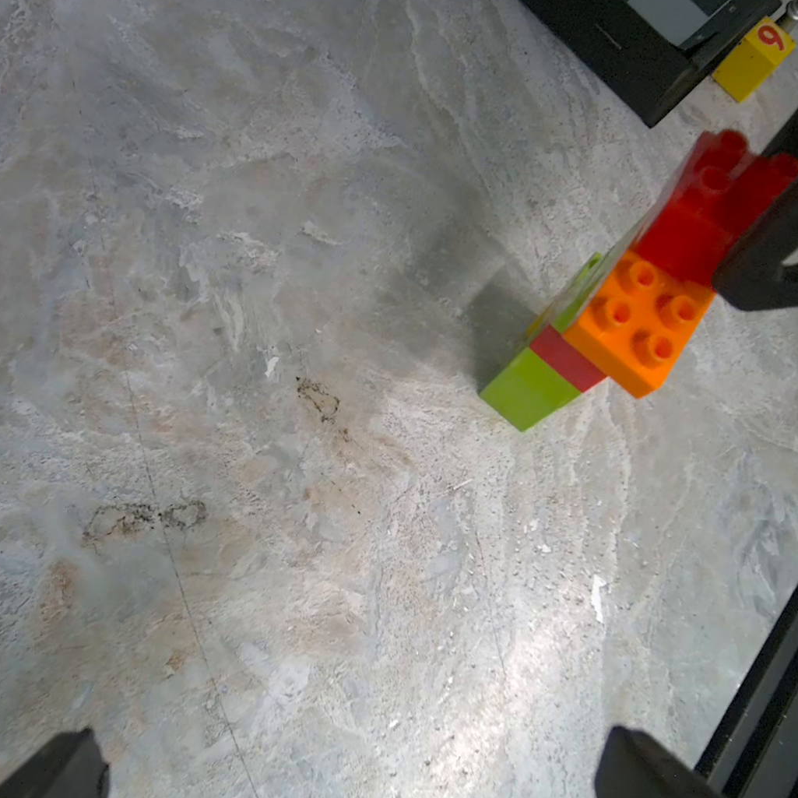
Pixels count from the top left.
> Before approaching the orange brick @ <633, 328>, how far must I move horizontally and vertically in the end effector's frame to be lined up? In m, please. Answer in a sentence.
It's 0.092 meters to the right and 0.047 meters up in the gripper's frame.
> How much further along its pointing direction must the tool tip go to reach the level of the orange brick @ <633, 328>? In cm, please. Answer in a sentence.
Depth-wise, along the approach, the orange brick @ <633, 328> lies in front of the fingers by 10.6 centimeters.
